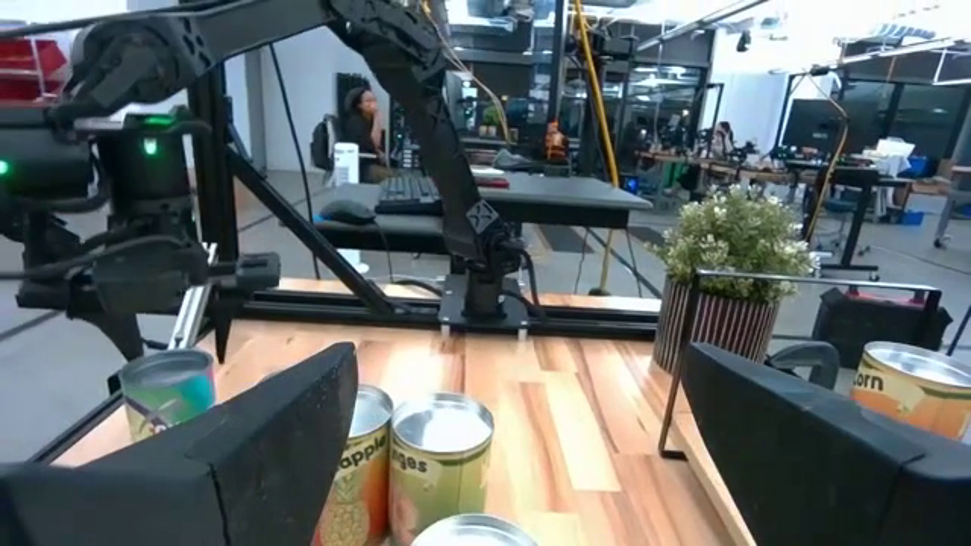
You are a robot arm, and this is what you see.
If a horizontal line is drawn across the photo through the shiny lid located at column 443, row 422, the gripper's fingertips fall above it.
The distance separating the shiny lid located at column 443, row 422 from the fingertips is 23 cm.
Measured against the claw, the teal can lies left.
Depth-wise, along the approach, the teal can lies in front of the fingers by 23 cm.
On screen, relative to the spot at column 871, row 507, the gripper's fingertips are higher.
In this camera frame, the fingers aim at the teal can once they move down.
